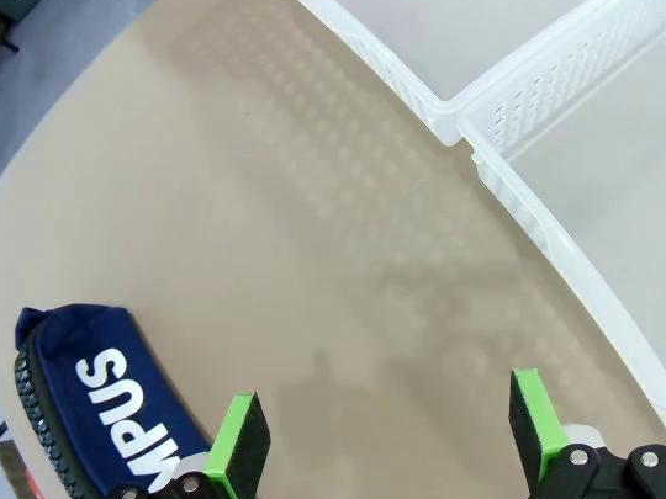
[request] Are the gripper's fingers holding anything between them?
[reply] No, the space between the fingers is empty.
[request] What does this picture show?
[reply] It shows a tan tabletop with a navy blue zippered pouch and white plastic baskets on it, seen past the green and black fingers of a gripper.
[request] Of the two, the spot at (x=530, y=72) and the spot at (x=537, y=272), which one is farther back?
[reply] The spot at (x=537, y=272) is the farther one.
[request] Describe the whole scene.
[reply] A tan table with a curved edge fills most of the view, with white plastic baskets at the upper right and a navy pouch with white lettering at the lower left. Two green and black gripper fingers reach in from the bottom edge. A patch of grey floor is visible in the upper left corner, and soft shadows fall across the table.
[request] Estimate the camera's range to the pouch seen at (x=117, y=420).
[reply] Approximately 241 millimetres.
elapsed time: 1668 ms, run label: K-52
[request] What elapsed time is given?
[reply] The elapsed time is 1668 ms.
